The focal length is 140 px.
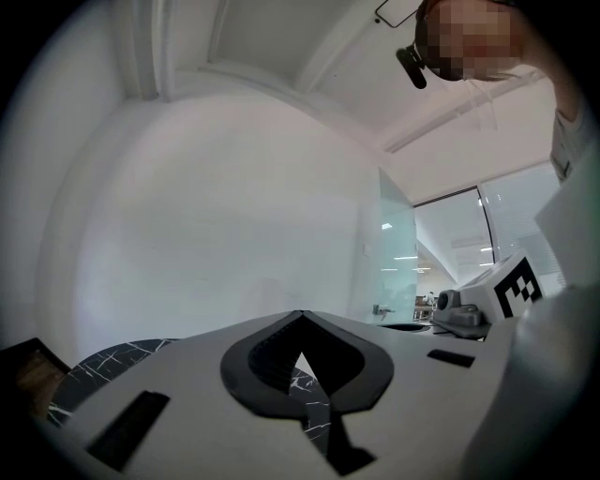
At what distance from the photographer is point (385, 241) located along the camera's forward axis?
43.71 inches

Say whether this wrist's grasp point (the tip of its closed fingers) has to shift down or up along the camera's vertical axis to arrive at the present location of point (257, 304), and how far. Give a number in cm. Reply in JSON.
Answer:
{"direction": "down", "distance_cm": 13.5}

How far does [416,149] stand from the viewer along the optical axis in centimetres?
172.6

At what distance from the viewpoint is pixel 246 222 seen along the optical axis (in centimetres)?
68.8

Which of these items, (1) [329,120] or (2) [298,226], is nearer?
(2) [298,226]

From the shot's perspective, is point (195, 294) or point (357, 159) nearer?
point (195, 294)

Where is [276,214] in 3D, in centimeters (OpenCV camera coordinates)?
(-13.3, -15.1, 77.0)

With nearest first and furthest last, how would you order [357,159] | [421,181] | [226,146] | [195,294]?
[195,294] → [226,146] → [357,159] → [421,181]

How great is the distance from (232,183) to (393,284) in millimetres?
1412

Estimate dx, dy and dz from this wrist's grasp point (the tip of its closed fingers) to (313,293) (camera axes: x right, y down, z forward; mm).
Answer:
(71, 255, 688)

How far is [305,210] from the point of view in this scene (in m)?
0.860

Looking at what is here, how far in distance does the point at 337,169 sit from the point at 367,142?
1381 mm

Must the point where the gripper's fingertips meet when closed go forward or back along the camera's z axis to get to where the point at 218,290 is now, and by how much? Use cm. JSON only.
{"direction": "forward", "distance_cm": 47.0}

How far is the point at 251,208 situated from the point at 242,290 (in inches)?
16.35

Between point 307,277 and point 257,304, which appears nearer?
point 257,304

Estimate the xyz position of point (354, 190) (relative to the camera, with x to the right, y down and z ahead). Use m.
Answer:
(0.463, -0.430, 1.115)

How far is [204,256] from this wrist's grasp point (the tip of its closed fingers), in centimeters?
64.4

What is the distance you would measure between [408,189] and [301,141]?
6.431 ft

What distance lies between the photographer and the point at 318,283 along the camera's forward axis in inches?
32.42

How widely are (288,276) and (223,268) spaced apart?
33.0 cm

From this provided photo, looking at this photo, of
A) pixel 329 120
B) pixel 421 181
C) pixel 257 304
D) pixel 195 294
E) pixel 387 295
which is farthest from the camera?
pixel 421 181

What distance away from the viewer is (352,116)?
5.309 ft

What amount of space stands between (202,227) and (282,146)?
0.731 m

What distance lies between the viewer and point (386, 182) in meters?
1.286

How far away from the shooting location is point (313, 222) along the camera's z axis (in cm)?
87.4

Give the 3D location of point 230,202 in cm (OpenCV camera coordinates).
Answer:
(-35.6, -20.1, 66.4)

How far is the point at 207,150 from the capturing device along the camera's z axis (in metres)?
0.633
